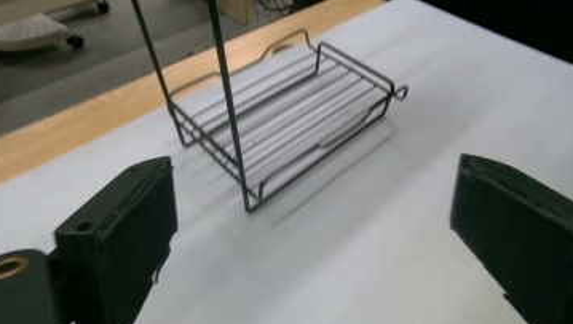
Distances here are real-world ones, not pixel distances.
Give me the direct distance from the spot at pixel (249, 323) to the spot at pixel (538, 133). Roughly is fine. Tell me briefly.
About 361 mm.

depth from camera for the spot at pixel (305, 128)
Roughly is fine. Tell me briefly.
Depth: 379 mm.

Determine the distance from the spot at pixel (123, 48) to the spot at pixel (48, 99). Roughly is fine. Answer in a sentence.
It comes to 406 mm.

Length of the straight line joining the spot at pixel (233, 246) and the spot at pixel (465, 35)? Roughly is fine. Answer in a sentence.
It comes to 463 mm.

how far behind the spot at pixel (538, 133), depth-wise, is the spot at pixel (48, 99)? Roughly is fine. Answer in a sentence.
The spot at pixel (48, 99) is farther by 939 mm.

Estimate the camera's range to the spot at pixel (465, 35). Roughly is fine. Answer in a sentence.
That's 515 mm.

